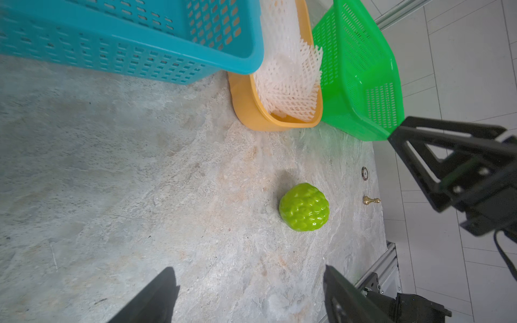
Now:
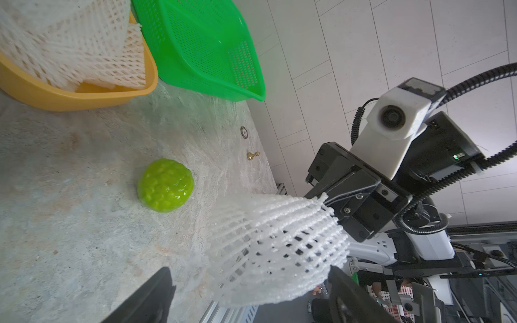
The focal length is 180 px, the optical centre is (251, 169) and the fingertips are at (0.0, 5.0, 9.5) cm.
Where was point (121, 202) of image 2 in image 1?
[267, 207]
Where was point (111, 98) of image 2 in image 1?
[288, 127]
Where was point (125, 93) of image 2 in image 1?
[297, 124]
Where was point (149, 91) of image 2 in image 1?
[314, 125]
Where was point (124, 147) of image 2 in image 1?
[278, 164]
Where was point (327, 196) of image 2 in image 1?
out of view
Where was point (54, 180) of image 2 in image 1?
[240, 177]
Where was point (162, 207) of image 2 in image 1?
[298, 226]
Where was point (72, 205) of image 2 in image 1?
[243, 199]
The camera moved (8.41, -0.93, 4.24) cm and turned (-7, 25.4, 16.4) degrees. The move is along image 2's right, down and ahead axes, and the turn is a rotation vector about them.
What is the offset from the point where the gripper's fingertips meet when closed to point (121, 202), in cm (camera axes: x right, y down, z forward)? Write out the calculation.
In image 1: (267, 207)
Lens distortion: small
Corrected for the turn = (267, 207) rotated by (7, -25.4, -16.4) degrees = (193, 191)
Parallax in x = 193 − 121 = 72 px
Pixels from centre = 193 − 251 = -58 px
Depth = (focal length × move right − pixels from centre × move ahead) / parallax = (180 × 8.41 − (-58) × 4.24) / 72 = (1513.8 − (-245.92)) / 72 = 1759.72 / 72 = 24.4 cm
Right of the camera ≈ -17.5 cm
Down from the camera ≈ 4.1 cm
Offset = (right, down, depth) − fingertips = (-17.5, 4.1, 24.4) − (0.0, 5.0, 9.5) = (-17.5, -0.9, 14.9) cm
Would closing now pinch that exact spot? no
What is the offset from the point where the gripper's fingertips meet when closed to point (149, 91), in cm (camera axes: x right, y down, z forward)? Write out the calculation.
In image 1: (314, 125)
Lens distortion: small
Corrected for the turn = (314, 125) rotated by (7, -25.4, -16.4) degrees = (215, 98)
Parallax in x = 215 − 149 = 66 px
Pixels from centre = 215 − 251 = -36 px
Depth = (focal length × move right − pixels from centre × move ahead) / parallax = (180 × 8.41 − (-36) × 4.24) / 66 = (1513.8 − (-152.64)) / 66 = 1666.44 / 66 = 25.2 cm
Right of the camera ≈ -14.2 cm
Down from the camera ≈ -10.2 cm
Offset = (right, down, depth) − fingertips = (-14.2, -10.2, 25.2) − (0.0, 5.0, 9.5) = (-14.2, -15.2, 15.7) cm
Would closing now pinch that exact spot? no
